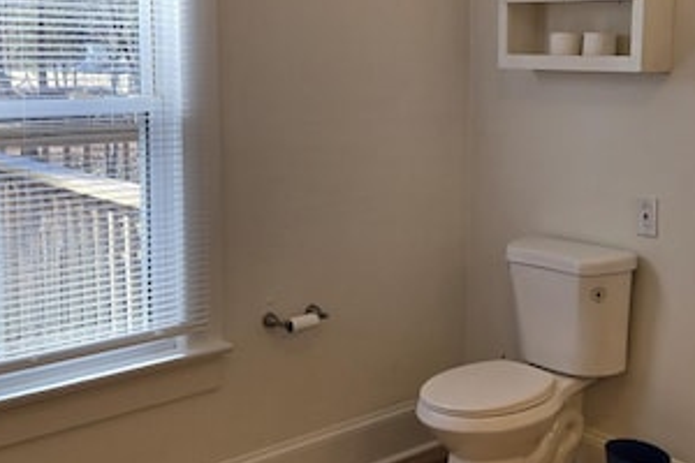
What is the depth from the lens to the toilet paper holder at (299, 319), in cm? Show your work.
Opposite edges: (262, 326), (329, 314)
Real size across the line of sight ≈ 21.2 cm
Size in pixels = √((329 - 262)² + (326 - 314)²) = 68 px
Focal length ≈ 960 px
Depth = focal length × real size / size in pixels = 960 × 21.2 / 68 = 299.3 cm
